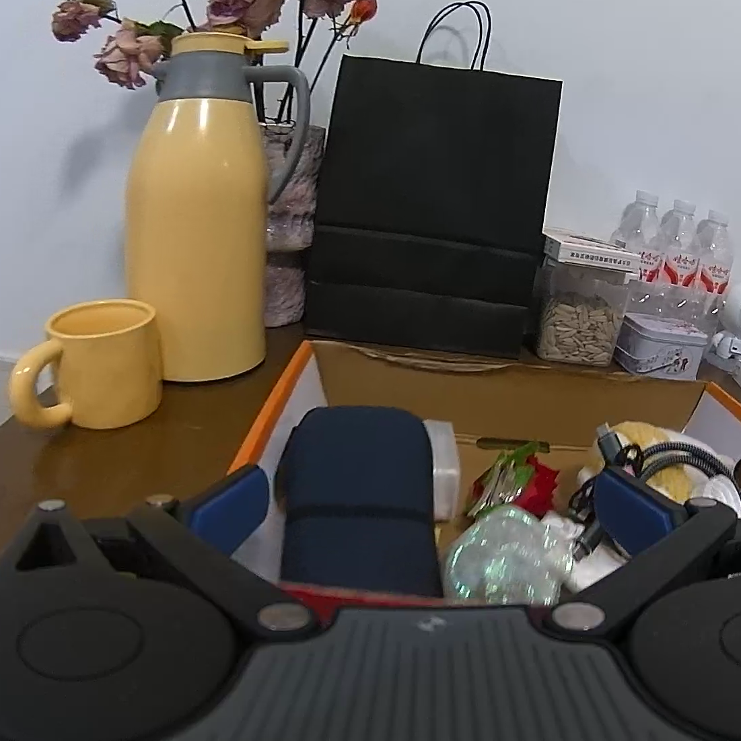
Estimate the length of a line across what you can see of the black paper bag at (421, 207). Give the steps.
Physical size ≈ 25.2 cm
Opposite edges: (317, 195), (543, 222)
Apparent size = √((543 − 317)² + (222 − 195)²) = 228 px
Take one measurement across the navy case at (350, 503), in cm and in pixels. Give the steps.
Physical size ≈ 7.3 cm
Opposite edges: (279, 508), (434, 498)
Apparent size = √((434 − 279)² + (508 − 498)²) = 155 px
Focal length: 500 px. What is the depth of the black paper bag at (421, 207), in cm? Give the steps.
Depth = focal length × physical size ÷ apparent size = 500 × 25.2 ÷ 228 = 55.3 cm
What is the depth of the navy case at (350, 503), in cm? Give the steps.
Depth = focal length × physical size ÷ apparent size = 500 × 7.3 ÷ 155 = 23.5 cm
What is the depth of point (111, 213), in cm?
61.0
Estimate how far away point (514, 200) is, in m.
0.525
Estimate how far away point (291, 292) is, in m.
0.569
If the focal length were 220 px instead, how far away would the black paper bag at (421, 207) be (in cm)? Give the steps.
Depth = focal length × physical size ÷ apparent size = 220 × 25.2 ÷ 228 = 24.3 cm
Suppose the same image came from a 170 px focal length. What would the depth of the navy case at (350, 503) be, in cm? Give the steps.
Depth = focal length × physical size ÷ apparent size = 170 × 7.3 ÷ 155 = 8.0 cm
